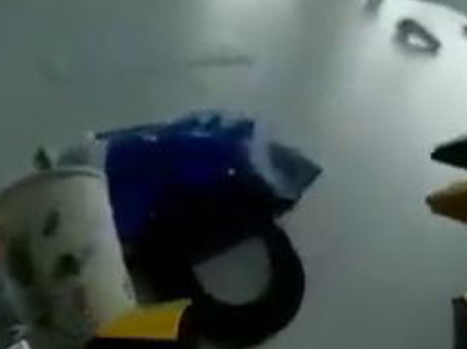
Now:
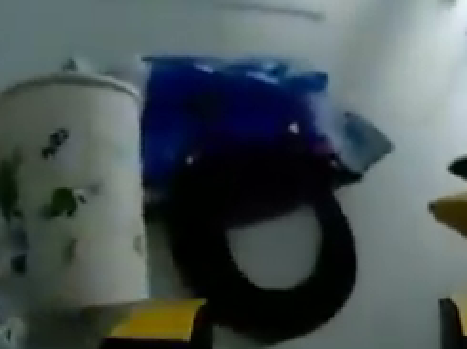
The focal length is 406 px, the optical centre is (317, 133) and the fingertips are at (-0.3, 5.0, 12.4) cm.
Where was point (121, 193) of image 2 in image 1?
[106, 251]
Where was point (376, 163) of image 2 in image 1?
[307, 187]
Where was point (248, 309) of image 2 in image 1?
[220, 324]
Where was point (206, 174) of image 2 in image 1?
[168, 224]
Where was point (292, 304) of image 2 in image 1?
[255, 317]
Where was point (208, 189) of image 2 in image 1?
[172, 236]
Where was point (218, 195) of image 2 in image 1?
[180, 239]
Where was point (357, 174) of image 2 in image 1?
[292, 201]
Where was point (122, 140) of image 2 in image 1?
[99, 212]
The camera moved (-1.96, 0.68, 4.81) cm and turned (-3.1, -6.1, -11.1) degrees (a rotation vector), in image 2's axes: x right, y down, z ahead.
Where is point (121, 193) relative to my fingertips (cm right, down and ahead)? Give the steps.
In image 1: (106, 251)
Lens distortion: too large to triangulate
Estimated depth ≈ 13.1 cm
Right of the camera ≈ -7.0 cm
Down from the camera ≈ 2.1 cm
Offset = (right, down, depth) - fingertips = (-7.0, 2.1, 13.1) - (-0.3, 5.0, 12.4) = (-6.7, -2.9, 0.7) cm
Is that point where the fingertips would close? no
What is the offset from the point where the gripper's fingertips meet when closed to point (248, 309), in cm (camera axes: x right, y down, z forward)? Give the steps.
In image 1: (220, 324)
Lens distortion: too large to triangulate
Estimated depth ≈ 17.2 cm
Right of the camera ≈ -3.2 cm
Down from the camera ≈ 8.1 cm
Offset = (right, down, depth) - fingertips = (-3.2, 8.1, 17.2) - (-0.3, 5.0, 12.4) = (-2.9, 3.1, 4.8) cm
Is that point where the fingertips would close? no
